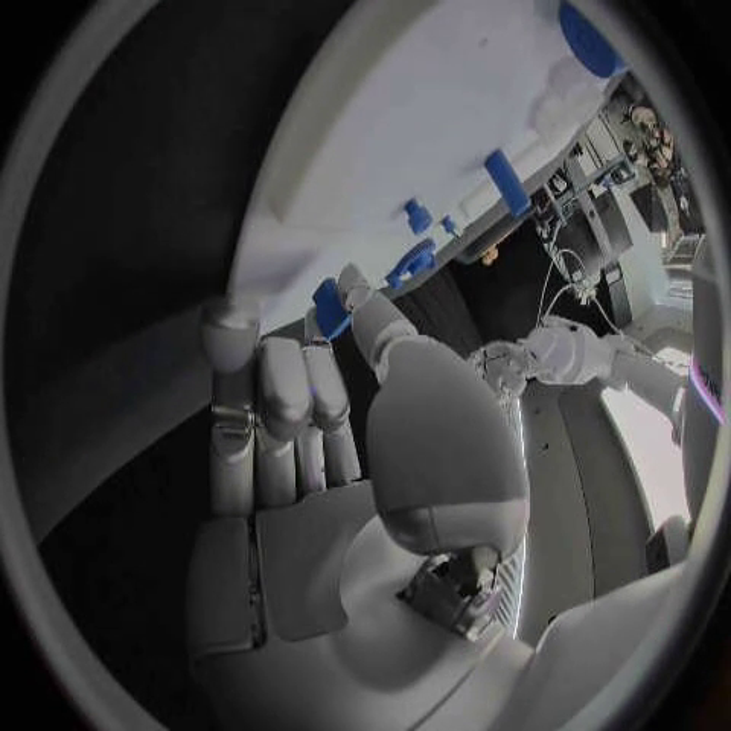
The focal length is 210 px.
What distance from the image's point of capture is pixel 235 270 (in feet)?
0.253

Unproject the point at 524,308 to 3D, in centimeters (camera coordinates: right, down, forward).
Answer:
(243.7, -67.2, 242.5)

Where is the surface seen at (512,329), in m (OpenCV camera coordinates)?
(2.313, -0.429, 2.599)

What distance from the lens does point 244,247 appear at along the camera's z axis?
0.228ft

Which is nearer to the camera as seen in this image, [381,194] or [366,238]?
[381,194]

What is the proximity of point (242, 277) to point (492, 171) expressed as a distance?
16.2 cm

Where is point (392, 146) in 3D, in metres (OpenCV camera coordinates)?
(0.011, -0.062, 0.057)

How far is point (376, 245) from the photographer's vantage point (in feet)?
0.482

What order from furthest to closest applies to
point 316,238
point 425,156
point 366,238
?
point 366,238 → point 316,238 → point 425,156

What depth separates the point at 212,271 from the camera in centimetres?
7.7

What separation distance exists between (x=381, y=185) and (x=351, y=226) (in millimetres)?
24

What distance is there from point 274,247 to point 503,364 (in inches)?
16.11

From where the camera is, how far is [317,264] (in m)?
0.117

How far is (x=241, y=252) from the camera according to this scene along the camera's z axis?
71mm

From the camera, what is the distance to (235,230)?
6.9 centimetres

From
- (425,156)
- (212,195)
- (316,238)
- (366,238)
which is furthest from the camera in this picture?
(366,238)

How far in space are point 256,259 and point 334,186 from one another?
0.042 meters

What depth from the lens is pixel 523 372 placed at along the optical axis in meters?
0.314

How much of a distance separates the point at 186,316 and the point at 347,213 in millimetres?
93

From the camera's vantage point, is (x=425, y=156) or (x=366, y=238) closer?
(x=425, y=156)

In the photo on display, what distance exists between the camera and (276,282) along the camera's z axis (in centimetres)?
10.4

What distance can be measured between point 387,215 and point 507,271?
3252 millimetres
